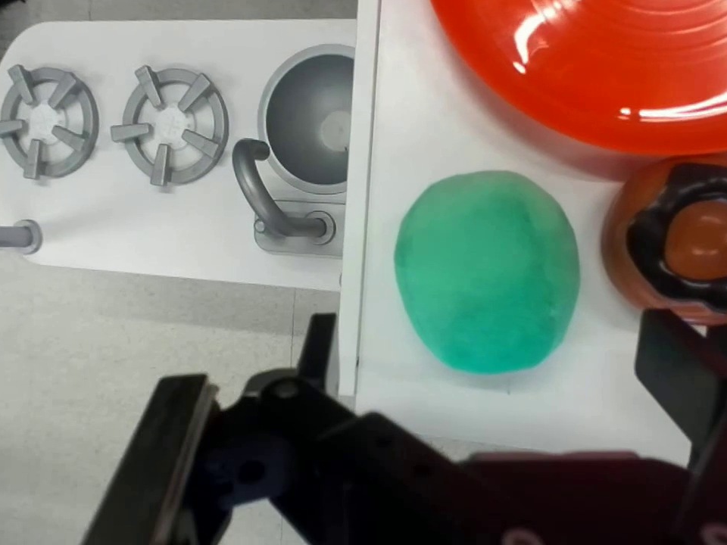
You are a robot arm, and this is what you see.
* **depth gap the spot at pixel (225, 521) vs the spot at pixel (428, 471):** 3 cm
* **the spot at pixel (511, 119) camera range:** 22 cm
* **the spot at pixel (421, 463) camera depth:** 9 cm
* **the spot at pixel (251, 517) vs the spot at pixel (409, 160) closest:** the spot at pixel (409, 160)
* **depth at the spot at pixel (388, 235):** 23 cm
